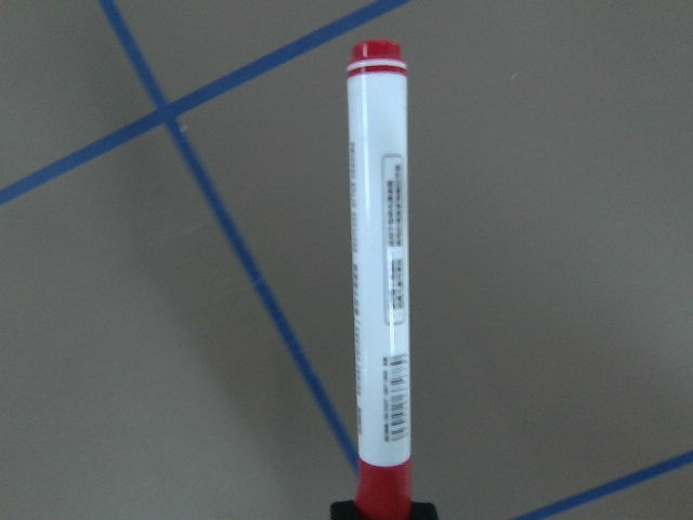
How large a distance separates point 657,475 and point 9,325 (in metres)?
0.493

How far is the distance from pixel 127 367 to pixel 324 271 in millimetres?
163

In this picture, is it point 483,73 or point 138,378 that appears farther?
point 138,378

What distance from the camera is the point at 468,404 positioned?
36.9cm

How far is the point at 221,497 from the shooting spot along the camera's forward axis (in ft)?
1.270

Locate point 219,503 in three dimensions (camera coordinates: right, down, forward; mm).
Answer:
(-98, 186, 388)

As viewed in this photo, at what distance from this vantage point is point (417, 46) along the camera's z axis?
0.328m

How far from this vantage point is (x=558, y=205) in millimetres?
343

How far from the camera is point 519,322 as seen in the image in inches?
14.08

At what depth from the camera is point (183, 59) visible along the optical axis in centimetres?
33.2

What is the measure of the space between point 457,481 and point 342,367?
12.5 cm

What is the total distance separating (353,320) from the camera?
36.1 cm

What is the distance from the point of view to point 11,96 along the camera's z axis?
13.27 inches

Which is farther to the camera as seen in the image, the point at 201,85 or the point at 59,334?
the point at 59,334

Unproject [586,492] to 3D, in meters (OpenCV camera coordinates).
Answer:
(0.181, 0.174, 0.379)

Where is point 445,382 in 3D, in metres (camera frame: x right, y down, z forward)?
(0.072, 0.088, 0.367)

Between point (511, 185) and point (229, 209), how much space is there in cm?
19.4

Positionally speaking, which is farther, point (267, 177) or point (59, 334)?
point (59, 334)

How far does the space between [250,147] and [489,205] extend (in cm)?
16.8

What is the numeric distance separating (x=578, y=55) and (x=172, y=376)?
357mm

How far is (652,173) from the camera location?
0.338 m
